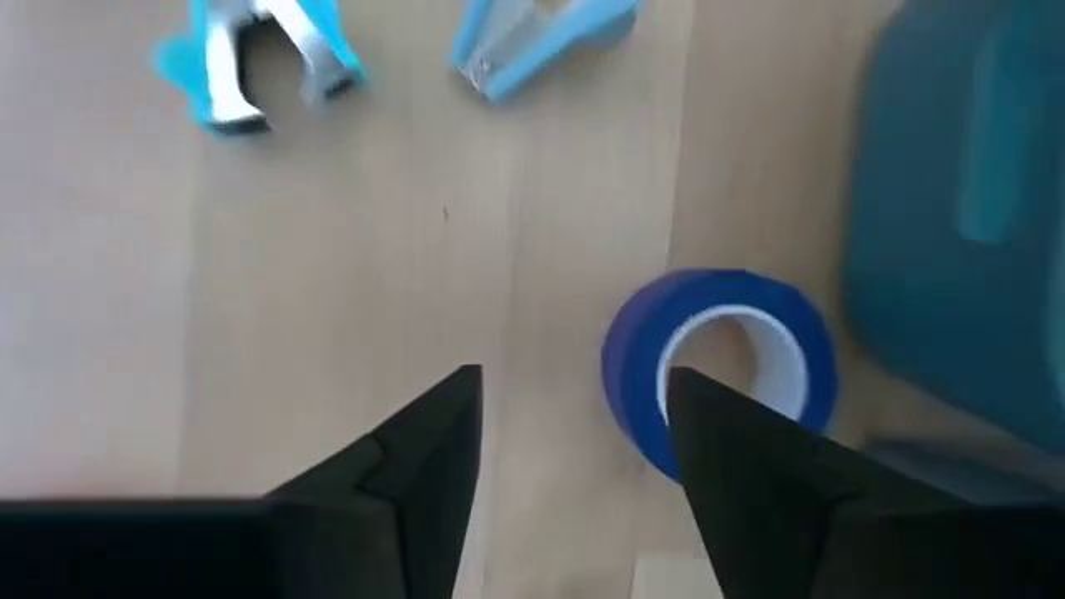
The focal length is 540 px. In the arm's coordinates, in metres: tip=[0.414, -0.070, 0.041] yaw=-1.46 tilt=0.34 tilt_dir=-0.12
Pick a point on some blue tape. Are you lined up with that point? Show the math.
Blue tape: pixel (633, 366)
Where the gripper would land: (553, 354)
Offset right in the picture ≈ 0.018 m
Offset up in the picture ≈ 0.000 m
Picture right, in the arm's axes = (cos(yaw), sin(yaw)) = (cos(-1.46), sin(-1.46)) = (0.111, -0.994)
Picture up, in the arm's axes = (-sin(yaw), cos(yaw)) = (0.994, 0.111)
Move = offset right · picture right + offset up · picture up = 0.018 · (0.111, -0.994) + 0.000 · (0.994, 0.111) = (0.002, -0.018) m
Goal = tip + move = (0.414, -0.070) + (0.002, -0.018) = (0.416, -0.088) m
Length of the move = √(0.002² + (-0.018)²) = 0.018 m
Lined up (within 0.02 m)? 0.018 < 0.02, so yes
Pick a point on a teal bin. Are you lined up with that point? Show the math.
Teal bin: pixel (965, 200)
Where the gripper would land: (553, 354)
Offset right in the picture ≈ 0.085 m
Offset up in the picture ≈ 0.040 m
Picture right, in the arm's axes = (cos(yaw), sin(yaw)) = (cos(-1.46), sin(-1.46)) = (0.111, -0.994)
Picture up, in the arm's axes = (-sin(yaw), cos(yaw)) = (0.994, 0.111)
Move = offset right · picture right + offset up · picture up = 0.085 · (0.111, -0.994) + 0.040 · (0.994, 0.111) = (0.049, -0.080) m
Goal = tip + move = (0.414, -0.070) + (0.049, -0.080) = (0.463, -0.150) m
Length of the move = √(0.049² + (-0.080)²) = 0.094 m
Lined up (within 0.02 m)? 0.094 ≥ 0.02, so no
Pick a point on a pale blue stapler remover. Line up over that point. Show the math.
Pale blue stapler remover: pixel (223, 67)
Where the gripper would land: (553, 354)
Offset right in the picture ≈ -0.084 m
Offset up in the picture ≈ 0.075 m
Picture right, in the arm's axes = (cos(yaw), sin(yaw)) = (cos(-1.46), sin(-1.46)) = (0.111, -0.994)
Picture up, in the arm's axes = (-sin(yaw), cos(yaw)) = (0.994, 0.111)
Move = offset right · picture right + offset up · picture up = -0.084 · (0.111, -0.994) + 0.075 · (0.994, 0.111) = (0.065, 0.092) m
Goal = tip + move = (0.414, -0.070) + (0.065, 0.092) = (0.479, 0.022) m
Length of the move = √(0.065² + 0.092²) = 0.113 m
Lined up to begin with (within 0.02 m)? 0.113 ≥ 0.02, so no
